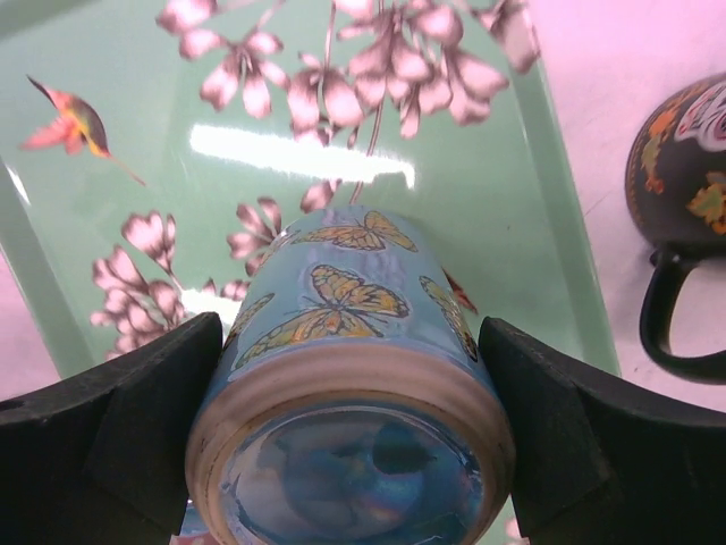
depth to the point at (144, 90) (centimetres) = 24.2
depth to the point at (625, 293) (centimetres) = 25.3
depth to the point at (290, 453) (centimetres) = 9.4
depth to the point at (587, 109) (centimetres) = 23.7
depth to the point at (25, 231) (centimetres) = 25.8
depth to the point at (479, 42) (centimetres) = 23.0
